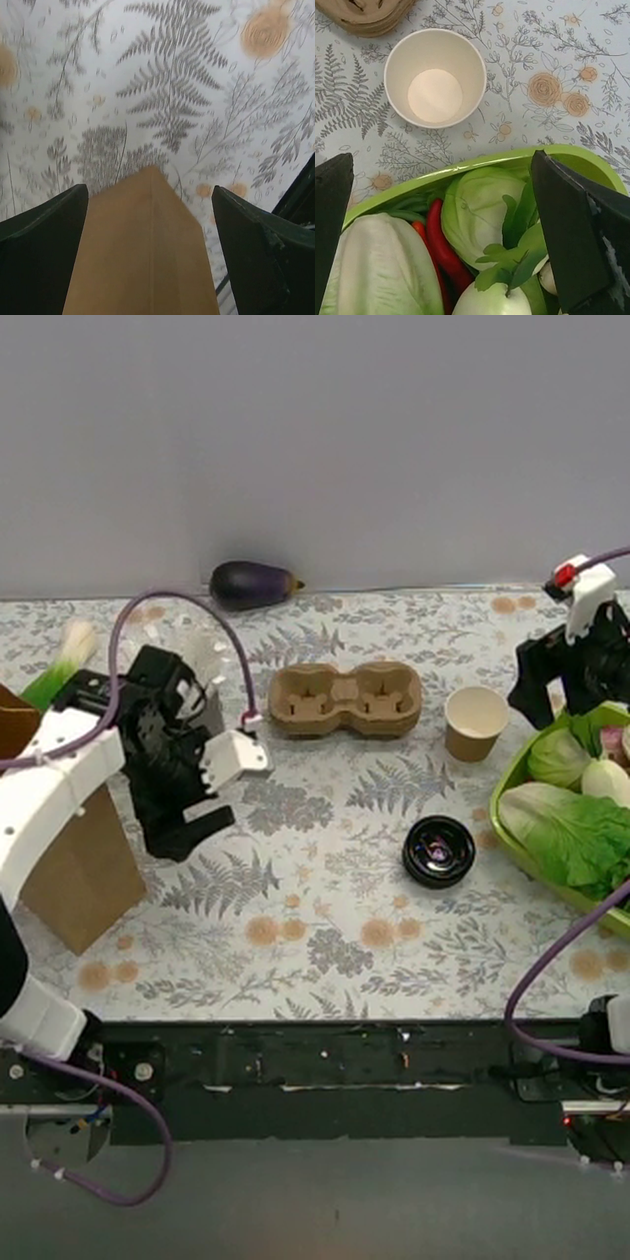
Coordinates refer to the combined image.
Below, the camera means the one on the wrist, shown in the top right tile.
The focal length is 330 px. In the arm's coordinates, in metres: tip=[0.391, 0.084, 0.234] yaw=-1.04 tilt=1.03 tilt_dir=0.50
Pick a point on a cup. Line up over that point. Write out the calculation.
Cup: at (435, 78)
Where the gripper would land: (435, 167)
Error right in the image: about -0.001 m
Error up in the image: about 0.099 m
Image right, in the arm's axes = (cos(yaw), sin(yaw)) = (cos(-1.04), sin(-1.04)) = (0.506, -0.862)
Image up, in the arm's axes = (-sin(yaw), cos(yaw)) = (0.862, 0.506)
Move = error right * image right + error up * image up = -0.001 * (0.506, -0.862) + 0.099 * (0.862, 0.506) = (0.085, 0.051) m
Goal = tip + move = (0.391, 0.084) + (0.085, 0.051) = (0.476, 0.135) m
Distance to move = sqrt(0.085^2 + 0.051^2) = 0.099 m
Lined up before moving (within 0.02 m)? 0.099 >= 0.02, so no
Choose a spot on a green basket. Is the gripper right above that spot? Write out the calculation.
Green basket: at (428, 195)
Where the gripper would land: (435, 167)
Error right in the image: about -0.007 m
Error up in the image: about -0.027 m
Image right, in the arm's axes = (cos(yaw), sin(yaw)) = (cos(-1.04), sin(-1.04)) = (0.506, -0.862)
Image up, in the arm's axes = (-sin(yaw), cos(yaw)) = (0.862, 0.506)
Move = error right * image right + error up * image up = -0.007 * (0.506, -0.862) + (-0.027) * (0.862, 0.506) = (-0.027, -0.008) m
Goal = tip + move = (0.391, 0.084) + (-0.027, -0.008) = (0.364, 0.076) m
Distance to move = sqrt((-0.027)^2 + (-0.008)^2) = 0.028 m
Lined up (within 0.02 m)? 0.028 >= 0.02, so no
